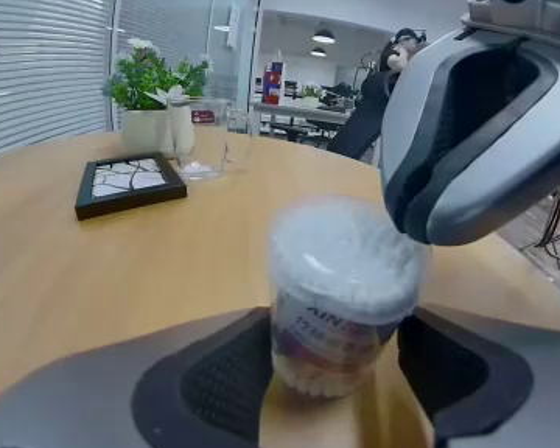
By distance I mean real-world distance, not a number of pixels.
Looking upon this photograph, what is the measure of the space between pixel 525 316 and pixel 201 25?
2.236m

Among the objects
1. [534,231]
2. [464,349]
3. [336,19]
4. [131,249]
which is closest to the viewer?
[464,349]

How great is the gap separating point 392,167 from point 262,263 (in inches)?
5.27

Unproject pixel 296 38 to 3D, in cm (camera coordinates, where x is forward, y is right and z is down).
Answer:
(322.8, 14.9, -312.7)

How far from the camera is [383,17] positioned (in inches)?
99.05

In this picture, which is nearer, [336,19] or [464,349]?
[464,349]

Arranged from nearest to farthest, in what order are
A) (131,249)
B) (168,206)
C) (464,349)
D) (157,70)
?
(464,349) < (131,249) < (168,206) < (157,70)

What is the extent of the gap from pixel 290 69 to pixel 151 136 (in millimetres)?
4179

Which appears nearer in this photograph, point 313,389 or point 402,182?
point 402,182

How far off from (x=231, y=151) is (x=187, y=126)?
161 mm

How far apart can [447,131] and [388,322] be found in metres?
0.064

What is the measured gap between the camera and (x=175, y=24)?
113.8 centimetres

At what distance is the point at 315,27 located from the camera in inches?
120.23

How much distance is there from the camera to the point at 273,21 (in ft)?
10.051

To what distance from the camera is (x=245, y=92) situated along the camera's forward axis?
9.825 feet

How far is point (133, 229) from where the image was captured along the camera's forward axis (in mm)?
206

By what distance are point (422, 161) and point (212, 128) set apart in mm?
265

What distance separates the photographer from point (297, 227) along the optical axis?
7.6 centimetres

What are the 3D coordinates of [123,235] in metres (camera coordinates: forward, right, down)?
(0.197, -0.137, 0.013)

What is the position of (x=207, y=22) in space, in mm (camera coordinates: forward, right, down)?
(1510, -678, -1599)

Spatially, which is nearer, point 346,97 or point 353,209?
point 353,209

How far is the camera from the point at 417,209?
5.8 cm

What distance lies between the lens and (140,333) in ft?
0.407
